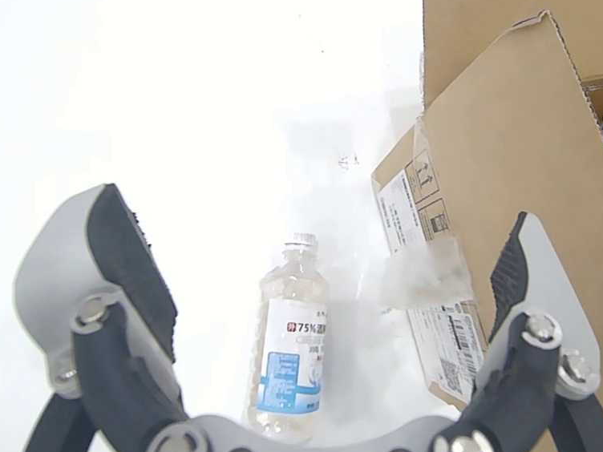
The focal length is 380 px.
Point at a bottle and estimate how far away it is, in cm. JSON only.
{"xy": [293, 292], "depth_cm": 37.6}
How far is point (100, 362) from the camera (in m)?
0.074
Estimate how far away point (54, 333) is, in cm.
8.4
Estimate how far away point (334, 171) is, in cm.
44.9
